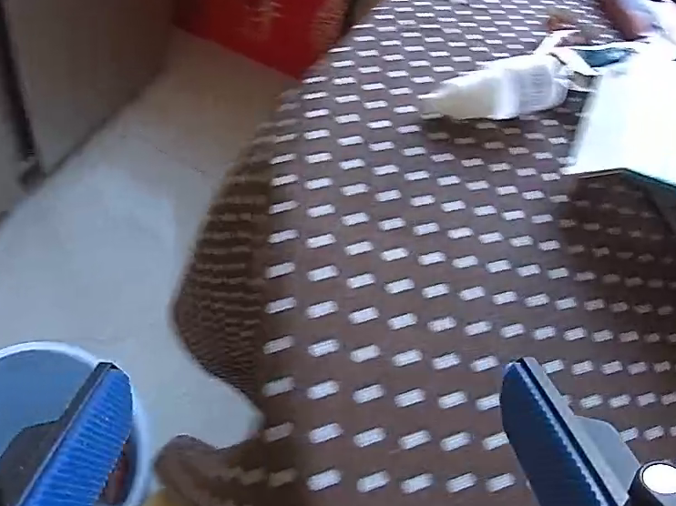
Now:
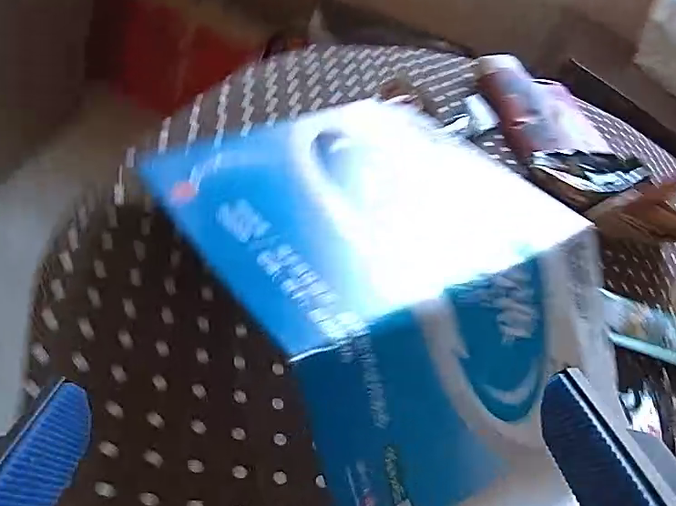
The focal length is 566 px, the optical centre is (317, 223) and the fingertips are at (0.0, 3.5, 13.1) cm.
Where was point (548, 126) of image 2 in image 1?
[671, 41]
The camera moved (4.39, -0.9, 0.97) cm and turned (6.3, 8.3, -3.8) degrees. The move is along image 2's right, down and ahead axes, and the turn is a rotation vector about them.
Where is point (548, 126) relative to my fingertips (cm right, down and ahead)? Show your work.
Same point in image 1: (671, 41)
Lens distortion: too large to triangulate
Depth ≈ 33.5 cm
Right of the camera ≈ 14.7 cm
Down from the camera ≈ -6.1 cm
Offset = (right, down, depth) − fingertips = (14.7, -6.1, 33.5) − (0.0, 3.5, 13.1) = (14.7, -9.6, 20.4) cm
Would closing now pinch that exact spot? no
